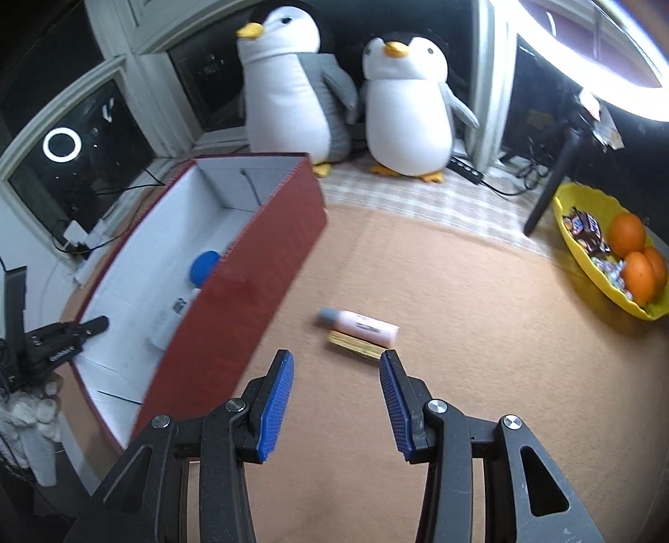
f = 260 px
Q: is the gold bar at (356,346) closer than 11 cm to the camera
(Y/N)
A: N.
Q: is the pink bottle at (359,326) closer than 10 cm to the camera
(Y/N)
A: N.
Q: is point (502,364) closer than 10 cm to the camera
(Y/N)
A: N.
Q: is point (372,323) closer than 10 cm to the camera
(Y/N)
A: N.
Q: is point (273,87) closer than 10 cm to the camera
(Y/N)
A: N.
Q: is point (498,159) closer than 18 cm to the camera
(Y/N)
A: N.
